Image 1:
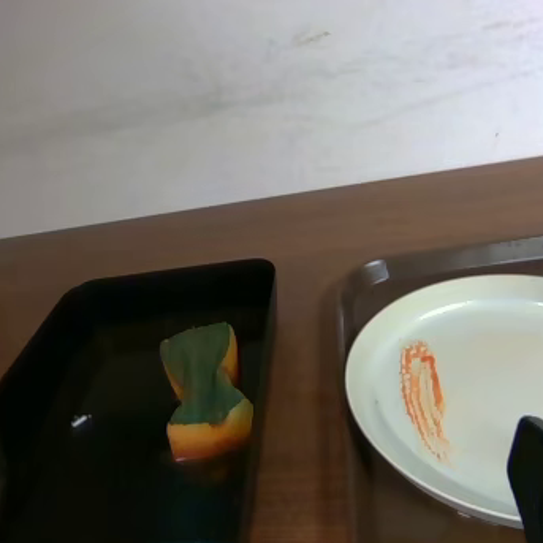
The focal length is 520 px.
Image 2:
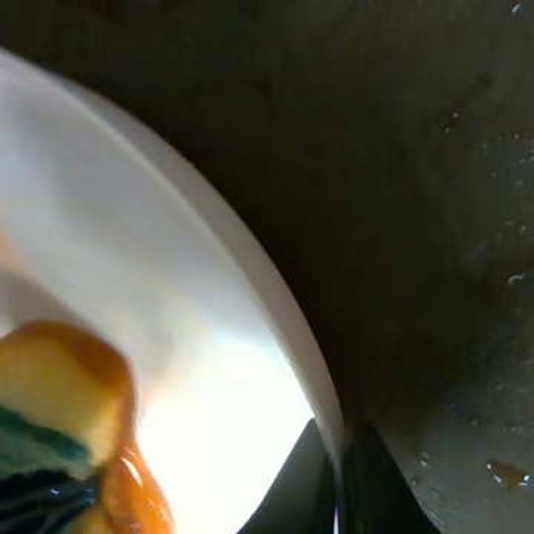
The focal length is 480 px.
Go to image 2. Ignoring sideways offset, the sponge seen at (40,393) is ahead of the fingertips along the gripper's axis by 2.4 centimetres.
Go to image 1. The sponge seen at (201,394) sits 22.5 centimetres from the gripper's fingertips.
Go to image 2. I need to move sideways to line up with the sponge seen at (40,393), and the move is 7.5 centimetres to the left.
